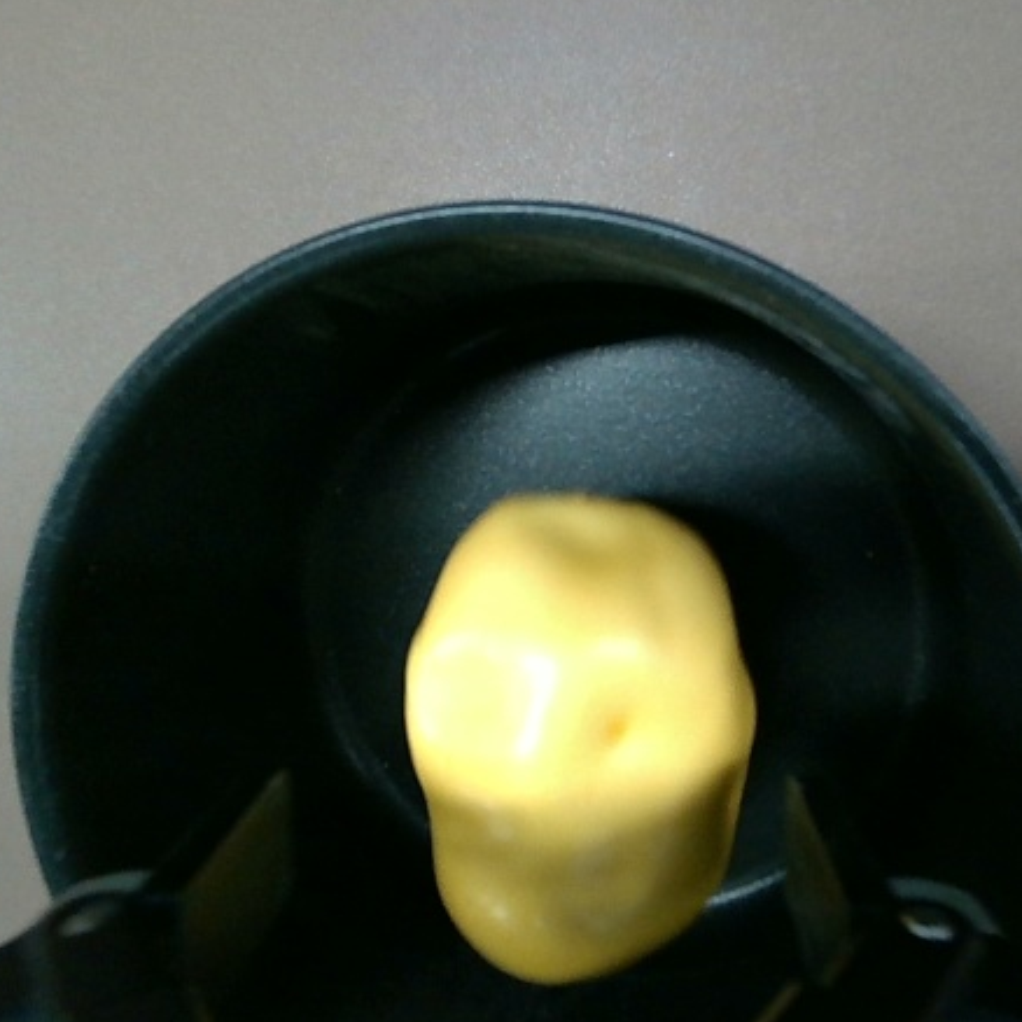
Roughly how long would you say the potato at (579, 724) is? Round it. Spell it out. eight centimetres
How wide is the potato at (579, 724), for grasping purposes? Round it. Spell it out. six centimetres
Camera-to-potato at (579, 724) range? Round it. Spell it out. fourteen centimetres
